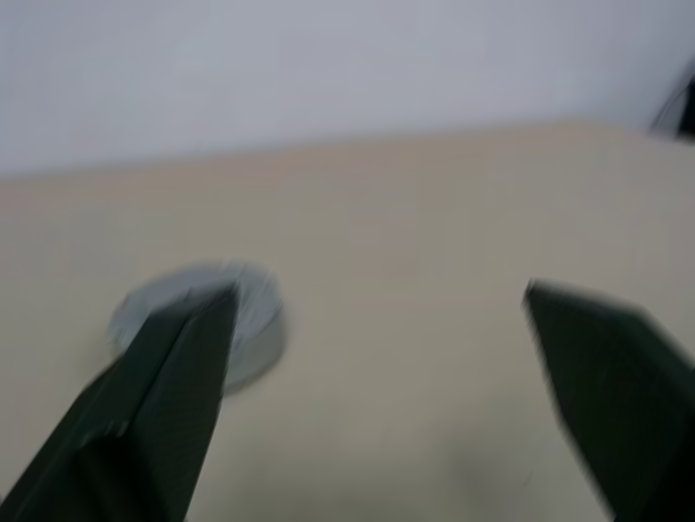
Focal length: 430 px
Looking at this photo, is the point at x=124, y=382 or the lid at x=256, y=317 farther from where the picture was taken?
lid at x=256, y=317
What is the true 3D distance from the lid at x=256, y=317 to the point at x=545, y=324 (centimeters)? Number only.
14.3
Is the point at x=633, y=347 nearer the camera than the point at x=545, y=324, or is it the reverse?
point at x=633, y=347
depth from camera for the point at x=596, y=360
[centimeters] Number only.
7.4
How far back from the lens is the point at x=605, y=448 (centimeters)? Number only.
7.3
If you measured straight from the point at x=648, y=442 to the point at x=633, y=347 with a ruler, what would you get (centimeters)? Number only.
1.4
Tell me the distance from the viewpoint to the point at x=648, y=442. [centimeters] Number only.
6.3
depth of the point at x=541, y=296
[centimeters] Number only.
9.6
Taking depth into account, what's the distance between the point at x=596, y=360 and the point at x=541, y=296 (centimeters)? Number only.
2.4
